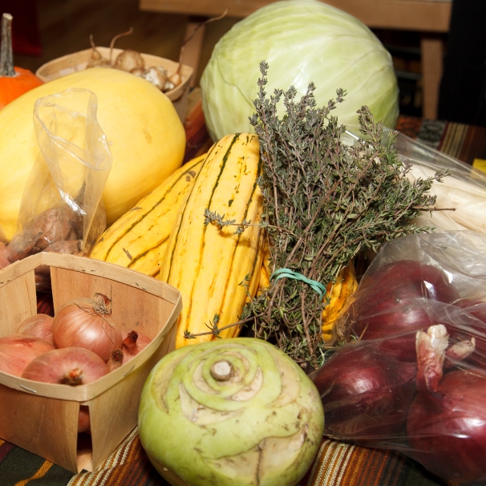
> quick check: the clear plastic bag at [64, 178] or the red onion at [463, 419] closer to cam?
The red onion is closer to the camera.
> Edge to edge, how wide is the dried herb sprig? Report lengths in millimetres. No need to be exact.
Something like 153 mm.
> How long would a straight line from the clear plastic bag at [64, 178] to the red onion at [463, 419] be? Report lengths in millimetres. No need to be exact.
Roughly 367 mm in a straight line.
